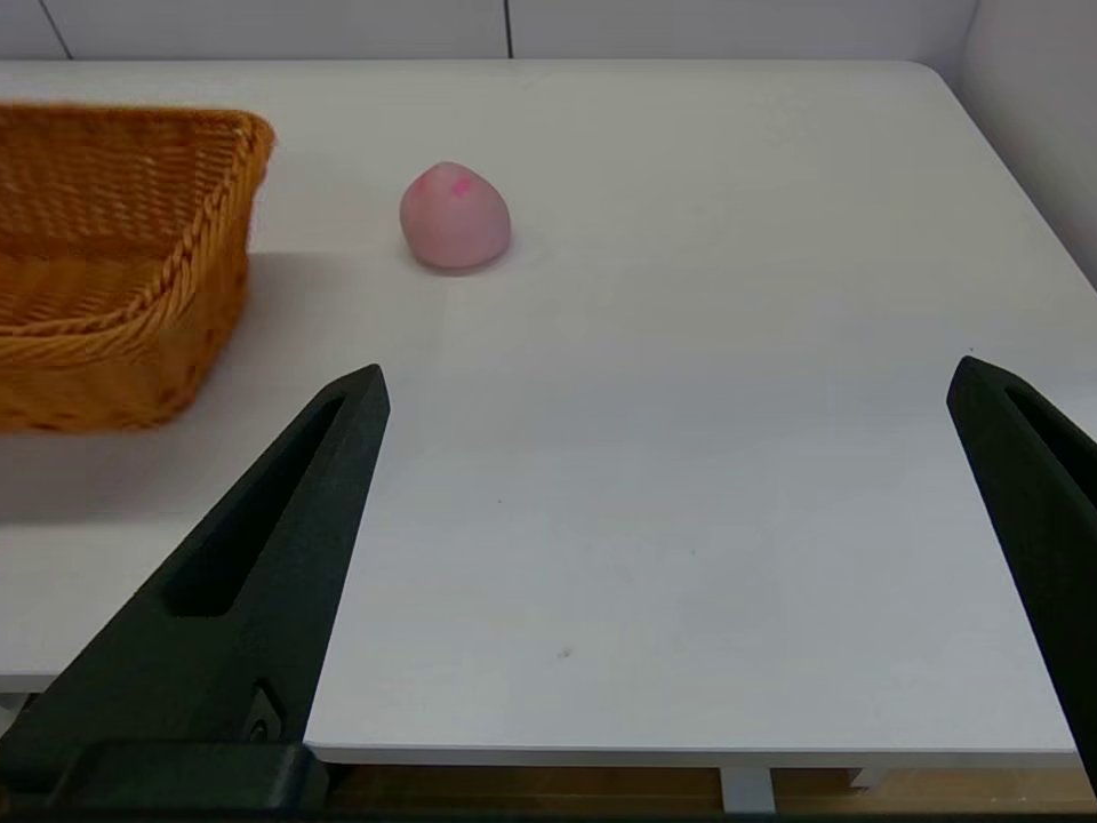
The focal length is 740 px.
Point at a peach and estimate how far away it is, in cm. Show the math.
Position in the image: (455, 217)
Edge pixels: (435, 165), (472, 269)
Size in pixels = sqrt((472 - 435)^2 + (269 - 165)^2) = 110 px
Real size ≈ 6.2 cm
Depth = focal length * real size / size in pixels = 740 * 6.2 / 110 = 41.7 cm
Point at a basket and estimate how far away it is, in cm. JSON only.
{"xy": [50, 263], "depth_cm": 43.0}
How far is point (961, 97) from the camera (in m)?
0.64
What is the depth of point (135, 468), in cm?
33.2
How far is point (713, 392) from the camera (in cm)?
36.3
